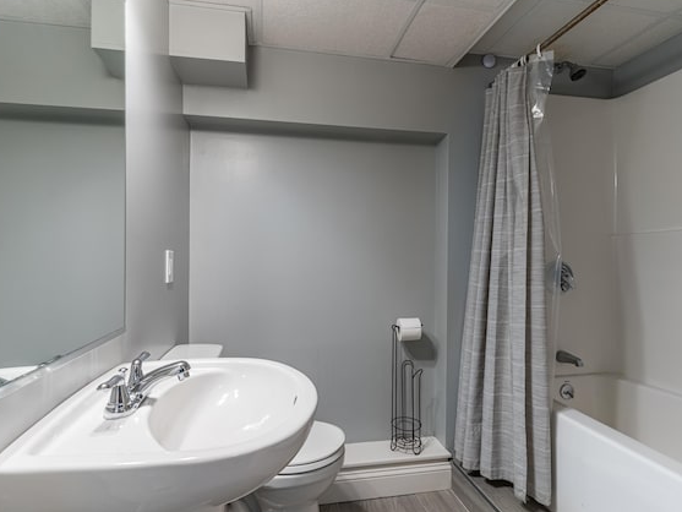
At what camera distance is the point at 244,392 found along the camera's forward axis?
0.99 metres

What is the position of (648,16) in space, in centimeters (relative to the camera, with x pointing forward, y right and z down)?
(161, 147, -115)

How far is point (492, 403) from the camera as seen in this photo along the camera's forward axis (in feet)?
5.05

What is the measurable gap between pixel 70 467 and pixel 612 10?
8.10 feet

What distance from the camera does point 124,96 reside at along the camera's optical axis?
993 mm

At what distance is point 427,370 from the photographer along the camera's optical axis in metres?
1.96

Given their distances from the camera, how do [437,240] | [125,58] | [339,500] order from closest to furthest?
[125,58] → [339,500] → [437,240]

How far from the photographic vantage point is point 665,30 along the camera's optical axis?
1.70 meters

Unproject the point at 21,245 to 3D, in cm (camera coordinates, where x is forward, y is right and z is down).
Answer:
(59, -58, -2)

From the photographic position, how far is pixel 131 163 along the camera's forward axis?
1049 mm

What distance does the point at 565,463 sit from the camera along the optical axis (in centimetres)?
136

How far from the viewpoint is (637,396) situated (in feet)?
5.87

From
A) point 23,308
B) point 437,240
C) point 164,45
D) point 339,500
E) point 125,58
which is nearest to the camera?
point 23,308

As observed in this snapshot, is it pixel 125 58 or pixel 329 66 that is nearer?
pixel 125 58

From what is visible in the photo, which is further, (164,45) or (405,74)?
(405,74)

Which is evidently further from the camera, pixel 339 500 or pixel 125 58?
pixel 339 500

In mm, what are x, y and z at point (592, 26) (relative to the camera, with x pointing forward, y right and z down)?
(1669, 1252, -1145)

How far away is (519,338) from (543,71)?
3.95 ft

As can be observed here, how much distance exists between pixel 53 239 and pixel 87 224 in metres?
0.13

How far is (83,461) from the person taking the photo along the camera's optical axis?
0.49 meters

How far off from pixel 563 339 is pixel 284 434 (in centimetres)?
199

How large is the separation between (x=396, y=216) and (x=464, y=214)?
38cm

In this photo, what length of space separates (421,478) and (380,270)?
1.11m
